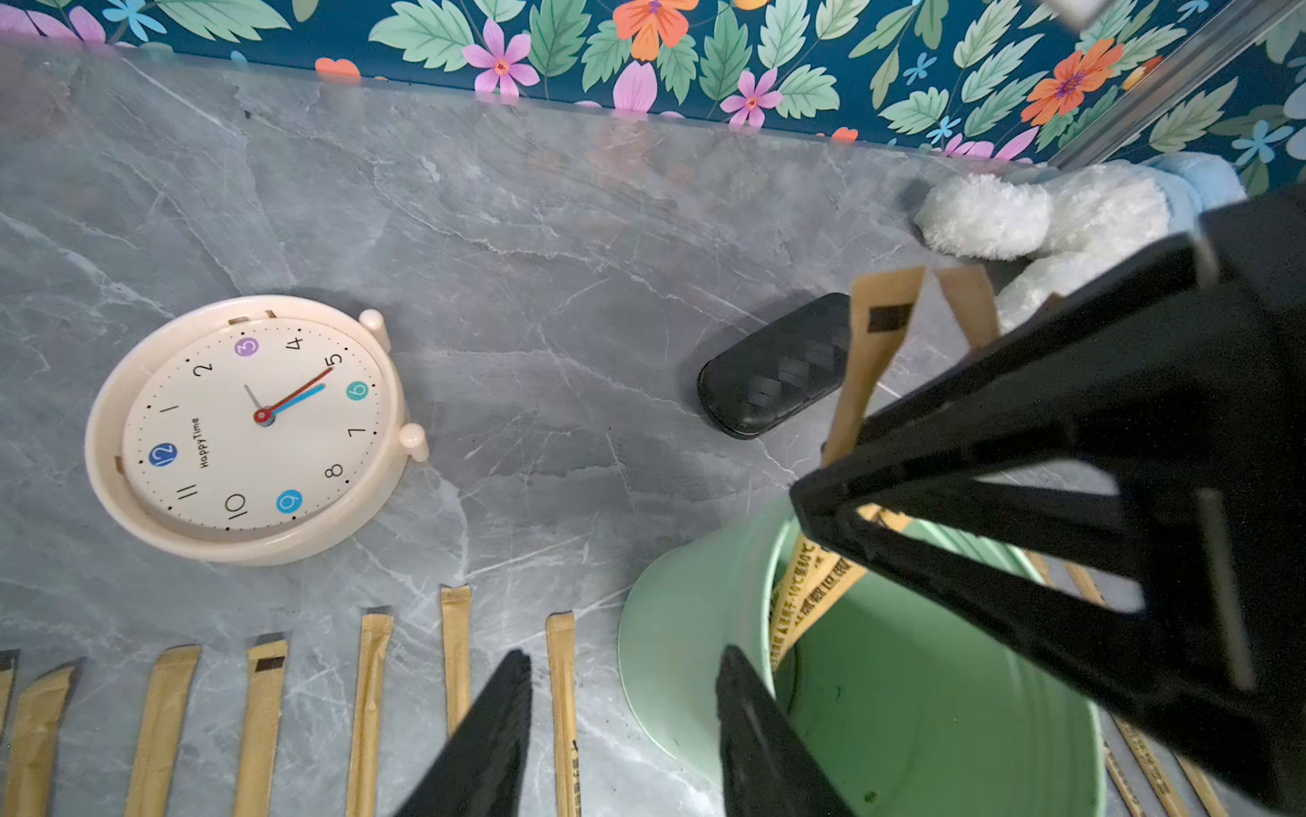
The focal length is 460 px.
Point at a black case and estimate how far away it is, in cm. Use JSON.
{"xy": [782, 367], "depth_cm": 30.2}
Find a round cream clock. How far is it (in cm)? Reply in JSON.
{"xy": [252, 435], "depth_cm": 21.8}
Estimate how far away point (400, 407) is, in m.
0.236
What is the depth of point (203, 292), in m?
0.267
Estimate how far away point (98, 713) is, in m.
0.189
